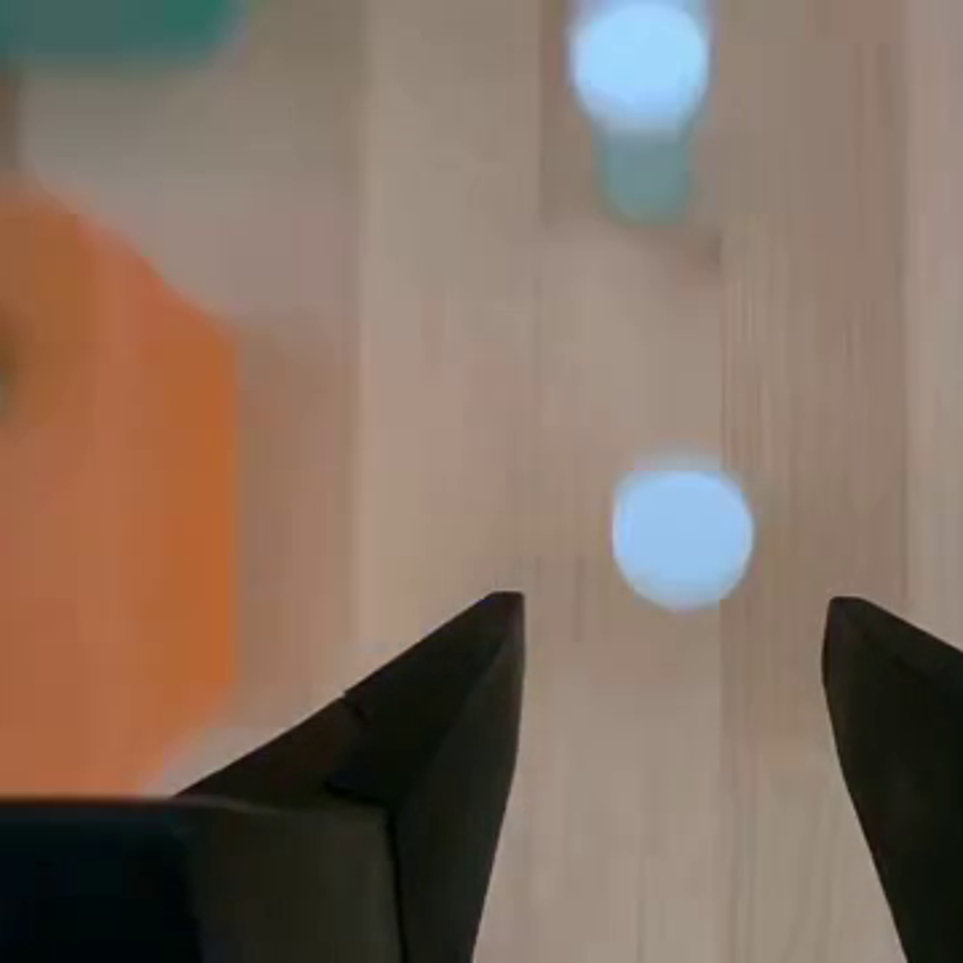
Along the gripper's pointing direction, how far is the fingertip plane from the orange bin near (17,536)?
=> About 11.0 centimetres along the axis.
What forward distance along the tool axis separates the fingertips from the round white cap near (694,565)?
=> Approximately 5.0 centimetres.
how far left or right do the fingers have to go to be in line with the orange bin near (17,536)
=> Just about 16.2 centimetres left.
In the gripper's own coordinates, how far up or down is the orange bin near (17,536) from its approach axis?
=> The gripper should go 3.3 centimetres down.
